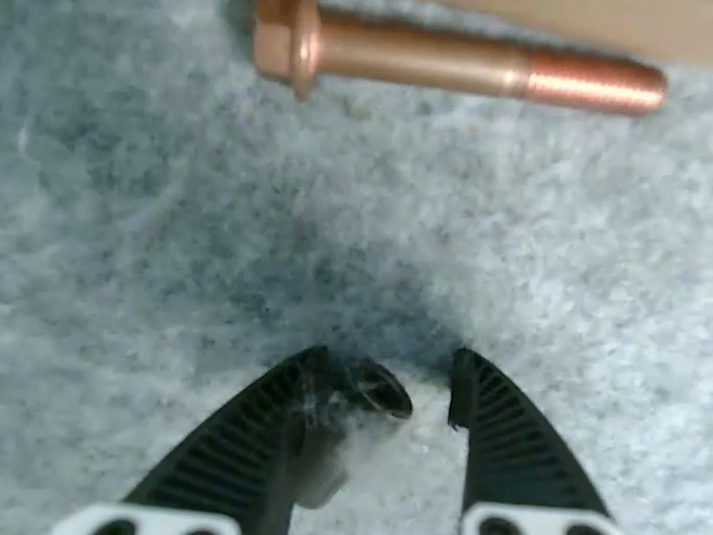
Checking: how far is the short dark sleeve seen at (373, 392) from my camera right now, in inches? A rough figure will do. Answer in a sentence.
The camera is separated from the short dark sleeve seen at (373, 392) by 4 inches.
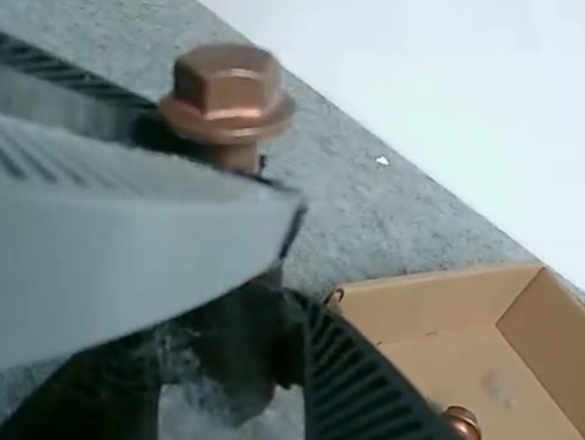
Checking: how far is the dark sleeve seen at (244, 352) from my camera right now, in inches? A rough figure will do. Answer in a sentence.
The camera is separated from the dark sleeve seen at (244, 352) by 4 inches.
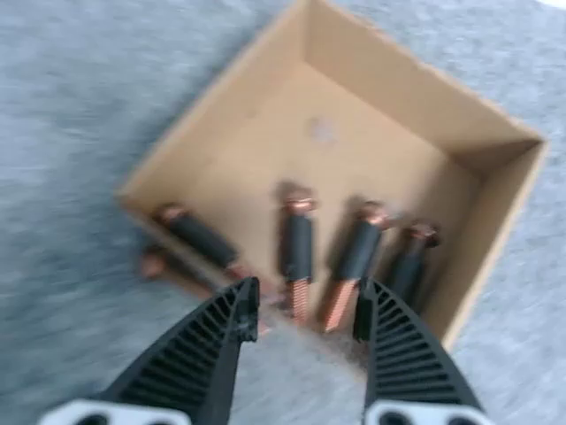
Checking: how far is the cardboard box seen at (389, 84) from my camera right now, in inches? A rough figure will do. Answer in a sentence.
The camera is separated from the cardboard box seen at (389, 84) by 9 inches.
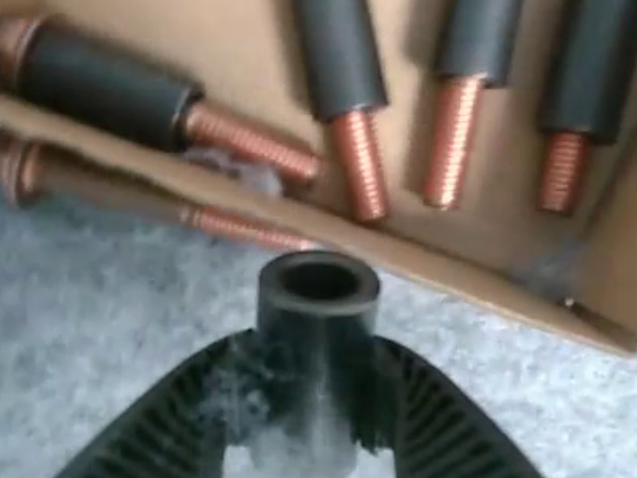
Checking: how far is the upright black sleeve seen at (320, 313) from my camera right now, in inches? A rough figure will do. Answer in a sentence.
The camera is separated from the upright black sleeve seen at (320, 313) by 4 inches.
